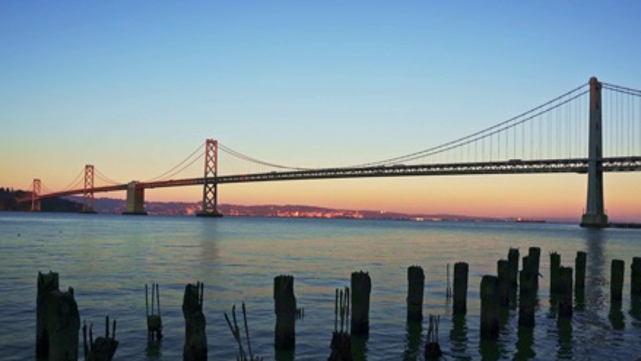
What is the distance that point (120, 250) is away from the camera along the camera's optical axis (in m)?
29.1

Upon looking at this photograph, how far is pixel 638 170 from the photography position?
63128 millimetres

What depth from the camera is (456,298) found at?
1103cm

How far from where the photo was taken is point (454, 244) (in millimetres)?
41169

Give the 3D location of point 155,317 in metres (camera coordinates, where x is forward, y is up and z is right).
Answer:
(8.61, -1.99, -2.38)

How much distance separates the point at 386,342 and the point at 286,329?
1682 mm

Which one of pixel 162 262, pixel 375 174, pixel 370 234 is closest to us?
pixel 162 262

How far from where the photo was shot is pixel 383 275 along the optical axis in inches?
756

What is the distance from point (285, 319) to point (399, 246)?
101ft

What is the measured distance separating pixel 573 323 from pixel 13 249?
2674 cm

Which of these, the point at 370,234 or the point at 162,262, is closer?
the point at 162,262

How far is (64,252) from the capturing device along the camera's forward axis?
27.9 meters

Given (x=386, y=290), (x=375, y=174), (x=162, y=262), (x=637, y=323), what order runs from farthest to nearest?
1. (x=375, y=174)
2. (x=162, y=262)
3. (x=386, y=290)
4. (x=637, y=323)

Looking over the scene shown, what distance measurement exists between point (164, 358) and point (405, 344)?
3.38m

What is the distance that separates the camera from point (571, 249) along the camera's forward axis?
3649 centimetres

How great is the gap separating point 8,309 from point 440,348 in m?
8.42

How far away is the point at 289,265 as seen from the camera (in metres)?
22.3

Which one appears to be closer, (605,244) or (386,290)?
(386,290)

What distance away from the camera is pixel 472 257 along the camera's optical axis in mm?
28300

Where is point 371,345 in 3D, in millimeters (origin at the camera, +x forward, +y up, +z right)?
(8411, -2369, 734)

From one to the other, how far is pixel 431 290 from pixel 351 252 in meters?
15.9

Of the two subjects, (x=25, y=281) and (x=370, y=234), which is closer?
(x=25, y=281)

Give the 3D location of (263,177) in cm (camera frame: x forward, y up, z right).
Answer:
(8015, 32, -759)
